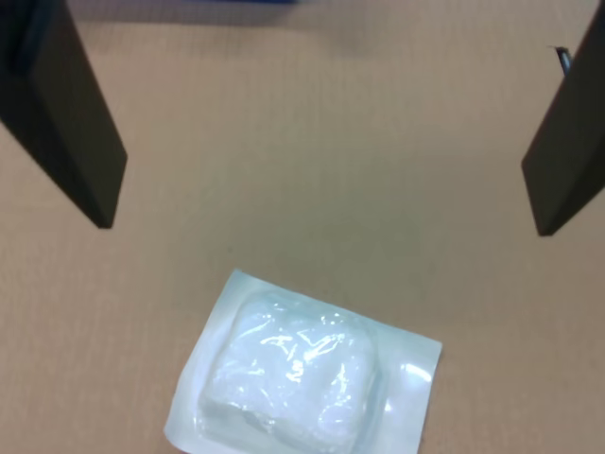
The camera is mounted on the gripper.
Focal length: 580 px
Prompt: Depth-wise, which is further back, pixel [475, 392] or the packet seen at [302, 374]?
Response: Pixel [475, 392].

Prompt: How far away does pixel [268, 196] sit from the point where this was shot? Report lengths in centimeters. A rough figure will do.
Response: About 27 cm.

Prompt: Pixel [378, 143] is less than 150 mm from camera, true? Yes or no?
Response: No.

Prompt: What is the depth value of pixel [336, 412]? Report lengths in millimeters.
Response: About 186 mm.

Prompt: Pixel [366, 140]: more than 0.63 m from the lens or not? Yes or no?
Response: No.

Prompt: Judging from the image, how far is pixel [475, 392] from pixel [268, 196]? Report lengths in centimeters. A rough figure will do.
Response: About 12 cm.

